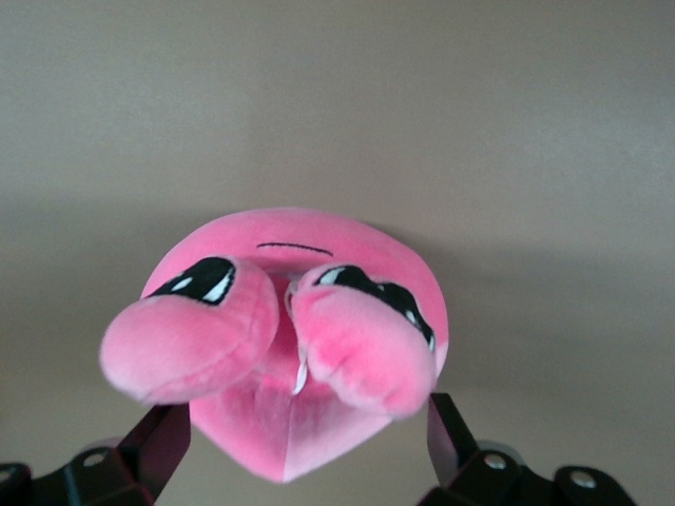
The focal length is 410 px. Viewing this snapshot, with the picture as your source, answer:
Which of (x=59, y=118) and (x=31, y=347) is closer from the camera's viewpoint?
(x=59, y=118)

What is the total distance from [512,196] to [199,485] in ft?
1.111

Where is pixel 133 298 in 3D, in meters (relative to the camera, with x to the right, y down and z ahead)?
(-0.159, 0.034, 0.311)

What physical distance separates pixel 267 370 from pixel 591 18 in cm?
30.4

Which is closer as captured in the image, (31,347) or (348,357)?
(348,357)

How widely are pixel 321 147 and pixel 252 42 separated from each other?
0.277 ft

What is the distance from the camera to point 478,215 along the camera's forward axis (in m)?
0.295

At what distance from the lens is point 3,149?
0.966 feet

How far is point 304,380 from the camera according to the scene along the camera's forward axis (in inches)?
6.54

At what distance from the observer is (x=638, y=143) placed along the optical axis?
0.284 meters

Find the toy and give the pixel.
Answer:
(289, 337)

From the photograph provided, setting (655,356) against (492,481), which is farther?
(655,356)

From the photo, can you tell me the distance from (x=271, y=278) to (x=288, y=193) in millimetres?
124

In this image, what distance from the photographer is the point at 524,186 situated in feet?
0.953

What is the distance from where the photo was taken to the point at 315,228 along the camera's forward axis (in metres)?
0.228

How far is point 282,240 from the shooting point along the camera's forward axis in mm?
211

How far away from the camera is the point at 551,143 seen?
285 mm

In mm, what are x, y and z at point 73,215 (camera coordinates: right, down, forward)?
(-199, -29, 301)
